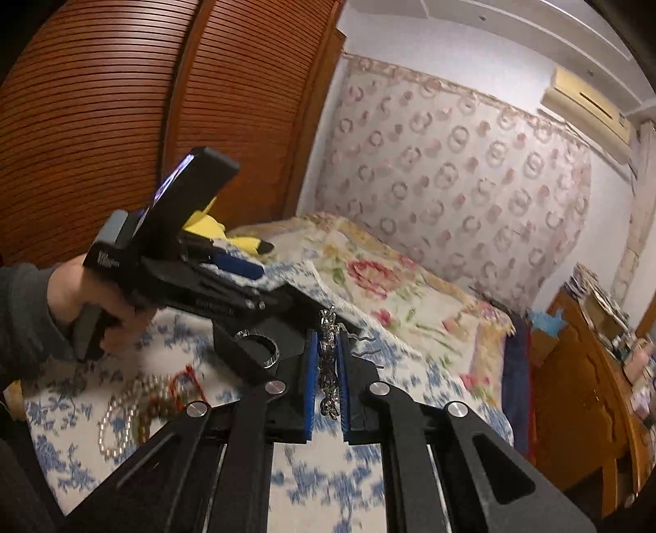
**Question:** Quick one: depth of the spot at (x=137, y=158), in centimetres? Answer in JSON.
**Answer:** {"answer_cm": 61.8}

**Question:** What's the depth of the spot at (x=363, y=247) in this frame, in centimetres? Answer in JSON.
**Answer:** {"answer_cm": 138.2}

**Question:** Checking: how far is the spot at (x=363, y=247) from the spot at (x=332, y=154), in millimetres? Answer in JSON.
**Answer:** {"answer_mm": 1224}

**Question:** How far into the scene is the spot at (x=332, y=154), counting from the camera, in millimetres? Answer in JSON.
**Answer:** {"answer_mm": 2125}

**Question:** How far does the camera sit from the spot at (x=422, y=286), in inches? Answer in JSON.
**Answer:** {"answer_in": 46.9}

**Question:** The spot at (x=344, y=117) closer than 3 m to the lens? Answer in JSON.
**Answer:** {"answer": true}

